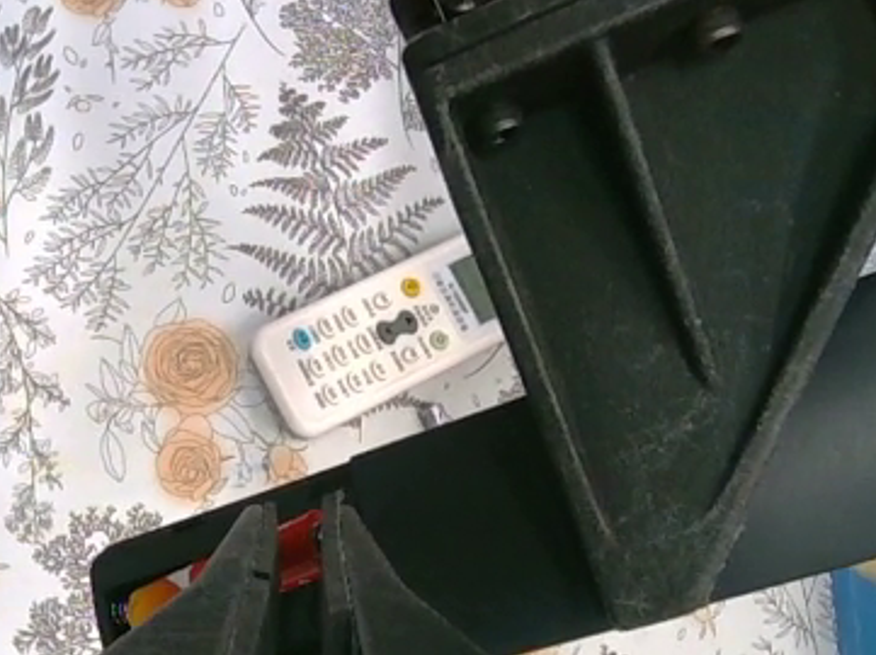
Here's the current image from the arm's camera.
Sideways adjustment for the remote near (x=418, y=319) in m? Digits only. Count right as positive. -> 0.046
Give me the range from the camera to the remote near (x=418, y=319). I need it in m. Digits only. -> 0.396
